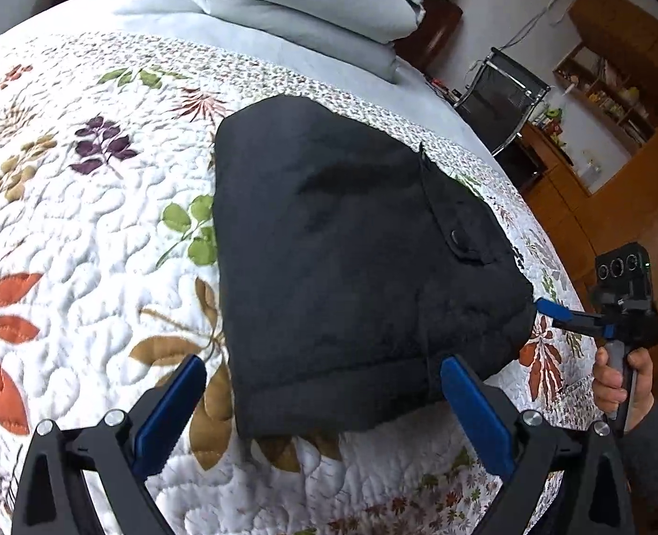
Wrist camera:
Relative to the camera, is the spot at (344, 221) nearer than the spot at (395, 323)? Answer yes or no.
no
what depth is the spot at (442, 477) at
In millimetres, please.
about 158 mm
Does the spot at (502, 372) or the spot at (384, 425) sit farther from the camera?
the spot at (502, 372)
What depth does the camera see the spot at (252, 46) at, in millimetres?
about 487 mm
In this image, is the spot at (421, 445) over 300 mm away from the camera? Answer yes or no.
no
dist the spot at (384, 425) to the spot at (252, 46), in millimetres?
about 699 mm
Find the real distance, not the image one, between the spot at (344, 221) and the spot at (502, 372). In millimetres, please.
about 251 mm
